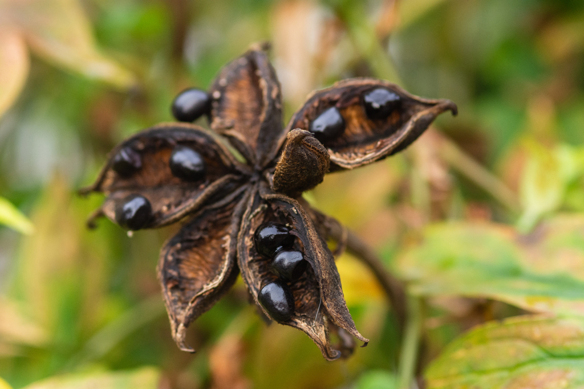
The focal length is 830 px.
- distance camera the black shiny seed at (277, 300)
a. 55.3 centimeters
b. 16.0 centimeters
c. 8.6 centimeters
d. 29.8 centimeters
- b
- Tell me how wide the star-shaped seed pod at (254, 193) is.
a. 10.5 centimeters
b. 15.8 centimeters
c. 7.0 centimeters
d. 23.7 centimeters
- c
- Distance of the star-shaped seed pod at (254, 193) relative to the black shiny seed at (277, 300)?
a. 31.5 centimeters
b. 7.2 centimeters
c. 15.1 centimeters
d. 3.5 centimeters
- d
